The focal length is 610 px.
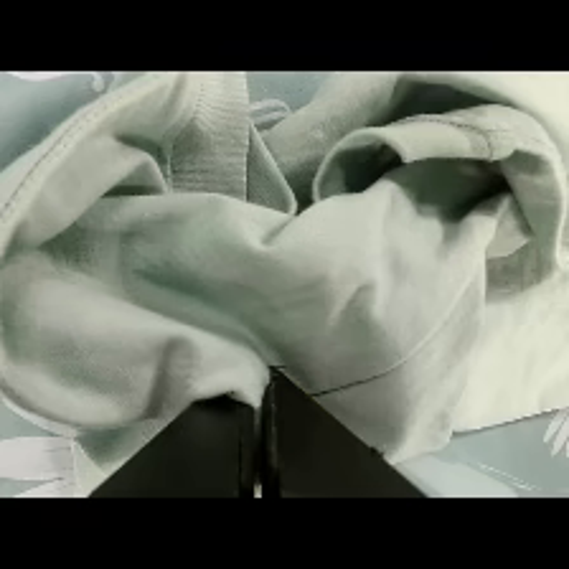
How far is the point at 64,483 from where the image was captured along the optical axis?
184mm

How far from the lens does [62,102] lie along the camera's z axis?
159mm

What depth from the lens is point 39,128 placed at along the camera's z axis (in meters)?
0.158

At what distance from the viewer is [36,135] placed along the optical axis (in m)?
0.158

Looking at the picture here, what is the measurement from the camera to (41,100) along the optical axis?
15.7cm

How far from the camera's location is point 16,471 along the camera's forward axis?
17.6cm

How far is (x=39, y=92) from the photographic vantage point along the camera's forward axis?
15.6cm
